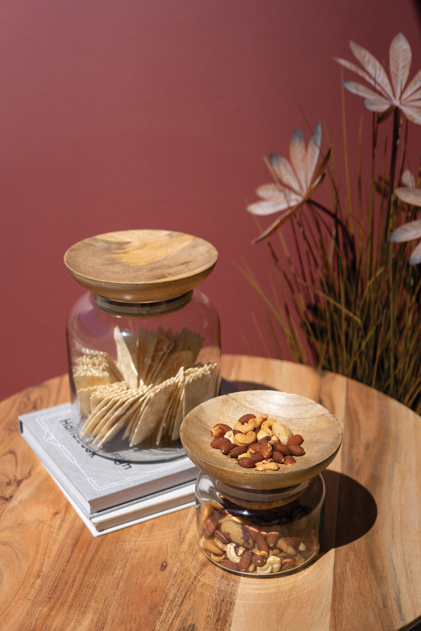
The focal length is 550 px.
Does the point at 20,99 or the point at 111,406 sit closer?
the point at 111,406

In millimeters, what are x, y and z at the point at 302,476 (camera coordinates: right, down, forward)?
(109, 191, 657)

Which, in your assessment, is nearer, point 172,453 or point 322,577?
point 322,577

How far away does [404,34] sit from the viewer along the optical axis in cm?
155

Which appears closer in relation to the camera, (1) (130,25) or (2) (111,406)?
(2) (111,406)

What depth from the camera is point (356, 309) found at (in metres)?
1.45

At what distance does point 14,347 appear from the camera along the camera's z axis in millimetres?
1960

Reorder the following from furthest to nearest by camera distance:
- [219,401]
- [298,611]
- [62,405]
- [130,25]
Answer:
[130,25] > [62,405] > [219,401] > [298,611]

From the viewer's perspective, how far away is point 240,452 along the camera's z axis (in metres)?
0.71

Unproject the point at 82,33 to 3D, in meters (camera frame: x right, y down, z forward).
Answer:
(-0.37, -0.81, 1.60)

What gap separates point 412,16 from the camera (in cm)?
153

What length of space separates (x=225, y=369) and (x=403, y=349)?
473mm

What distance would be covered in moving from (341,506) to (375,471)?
12 centimetres

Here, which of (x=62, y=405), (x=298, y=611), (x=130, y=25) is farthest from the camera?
(x=130, y=25)

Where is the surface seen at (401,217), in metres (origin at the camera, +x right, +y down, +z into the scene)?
(0.49, -0.25, 1.42)

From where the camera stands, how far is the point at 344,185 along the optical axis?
66.6 inches

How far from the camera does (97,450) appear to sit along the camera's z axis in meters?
0.92

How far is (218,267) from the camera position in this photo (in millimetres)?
1849

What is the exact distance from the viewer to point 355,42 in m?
1.59

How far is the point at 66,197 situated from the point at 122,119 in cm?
30

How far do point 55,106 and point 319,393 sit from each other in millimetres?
1165

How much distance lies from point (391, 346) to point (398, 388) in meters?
0.17

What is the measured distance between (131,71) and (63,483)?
124 cm
